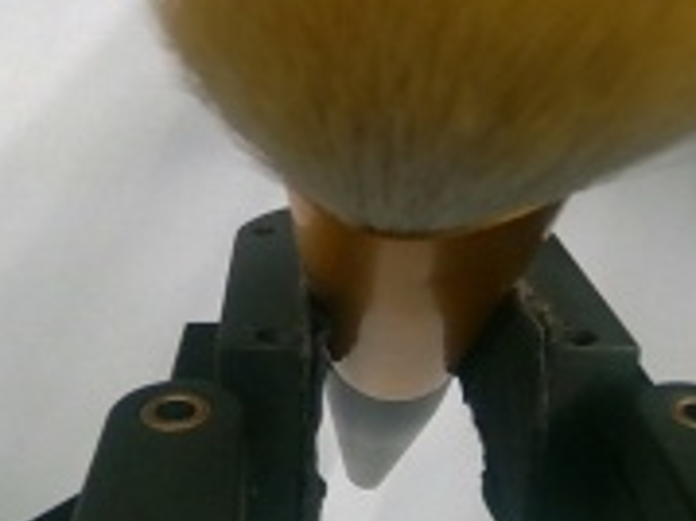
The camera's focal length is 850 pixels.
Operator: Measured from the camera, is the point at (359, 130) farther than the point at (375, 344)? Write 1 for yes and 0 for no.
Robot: 0
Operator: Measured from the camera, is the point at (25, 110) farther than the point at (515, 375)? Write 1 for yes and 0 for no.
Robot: 1
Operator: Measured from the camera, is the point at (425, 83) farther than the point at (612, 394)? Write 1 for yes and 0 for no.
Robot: 0
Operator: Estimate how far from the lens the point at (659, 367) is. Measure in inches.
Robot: About 9.7 inches from the camera.
